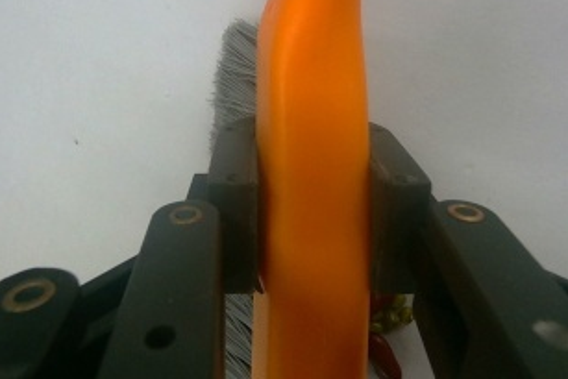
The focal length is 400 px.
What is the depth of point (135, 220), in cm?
15.5
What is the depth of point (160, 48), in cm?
15.7
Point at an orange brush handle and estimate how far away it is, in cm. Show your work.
Pixel: (313, 143)
Endpoints: (260, 156), (367, 157)
Apparent size = sqrt((367 - 260)**2 + (157 - 156)**2) = 107 px
Physical size ~ 2.2 cm
Depth = focal length * physical size / apparent size = 400 * 2.2 / 107 = 8.2 cm
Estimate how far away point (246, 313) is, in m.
0.12
